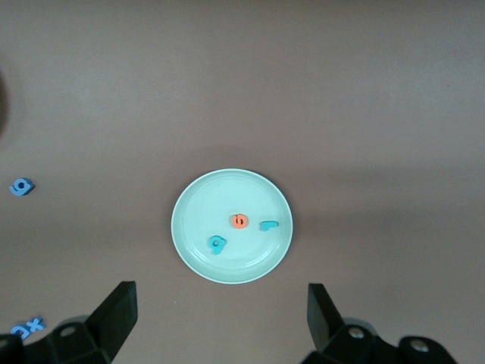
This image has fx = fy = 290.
Project the fingertip-to-green plate at pixel (197, 205) vector onto the approach axis: how long is it?
(a) 57.6 centimetres
(b) 32.6 centimetres
b

In this wrist-cam shot, is the green plate at pixel (197, 205) on the left or the right side of the fingers?
(a) left
(b) right
a

